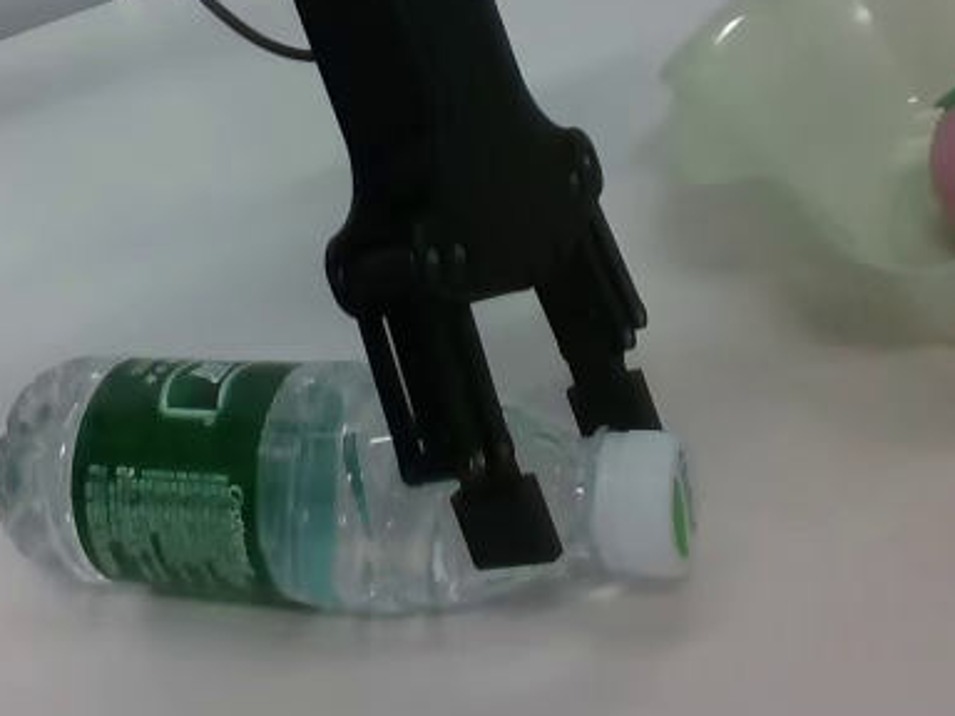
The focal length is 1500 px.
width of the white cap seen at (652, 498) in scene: 0.024 metres
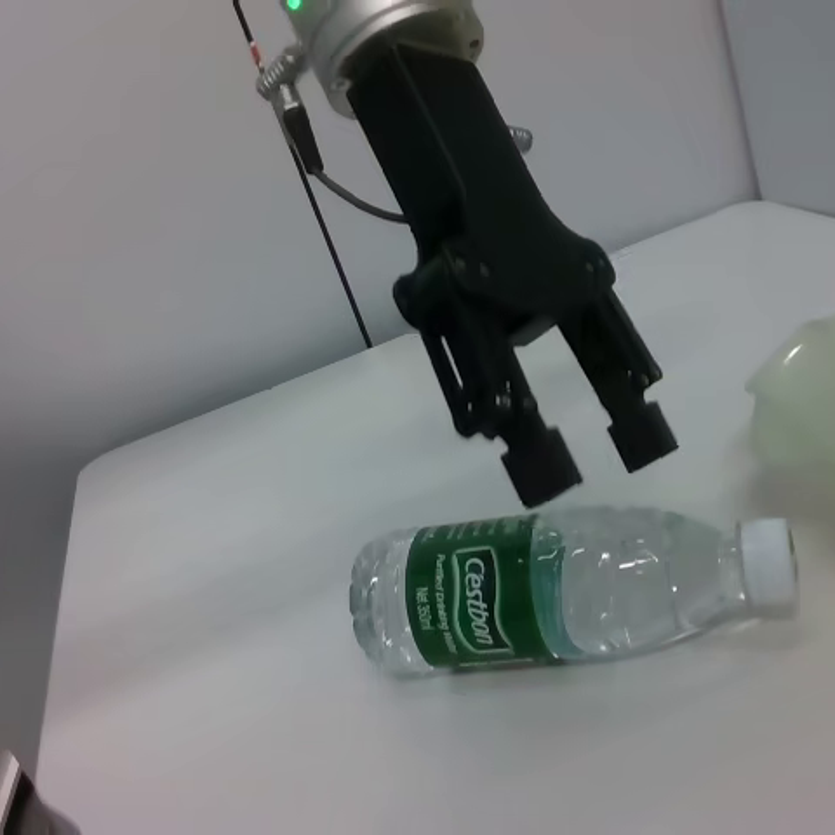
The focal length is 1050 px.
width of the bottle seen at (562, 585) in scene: 0.061 metres
